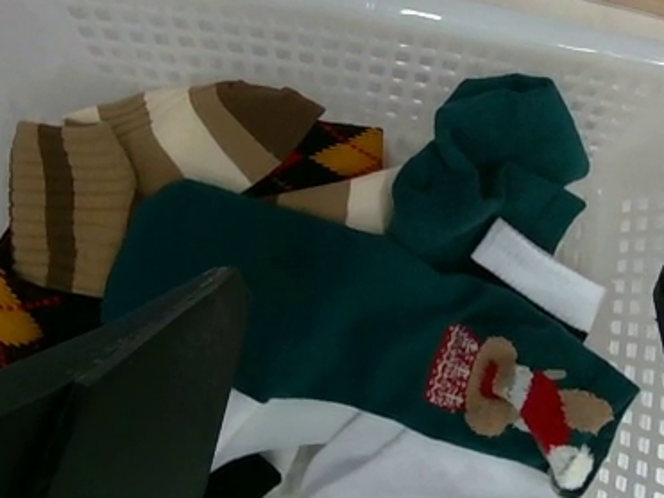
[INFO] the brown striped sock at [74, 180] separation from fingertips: 22.0 cm
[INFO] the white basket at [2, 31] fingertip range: 23.5 cm
